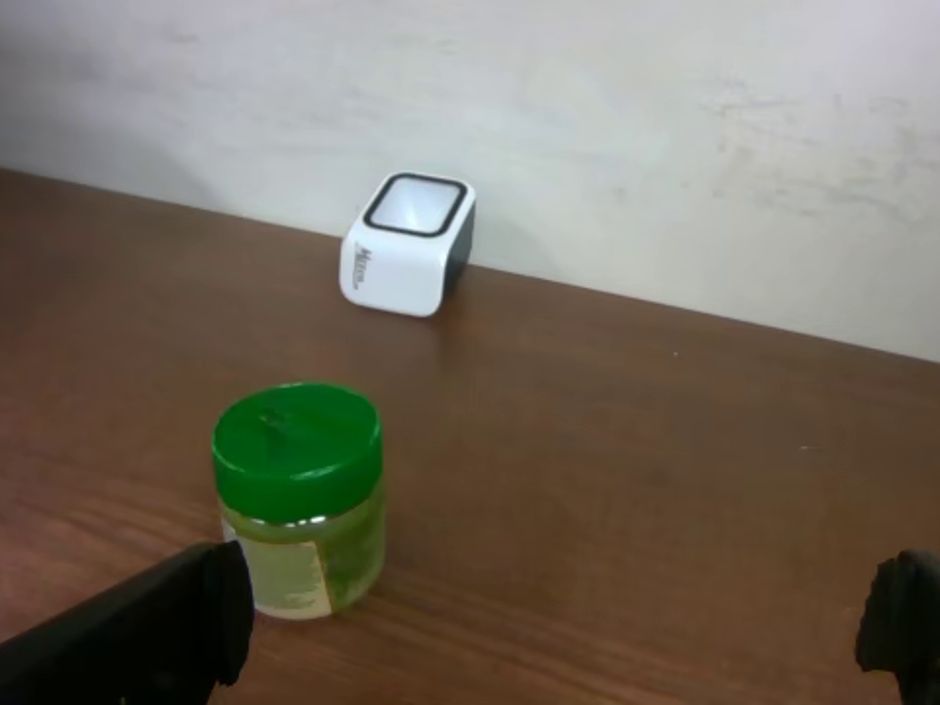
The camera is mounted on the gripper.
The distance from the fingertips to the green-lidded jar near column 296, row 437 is 0.190 m.
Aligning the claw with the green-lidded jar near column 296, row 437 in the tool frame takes 0.103 m to the left and 0.067 m down.
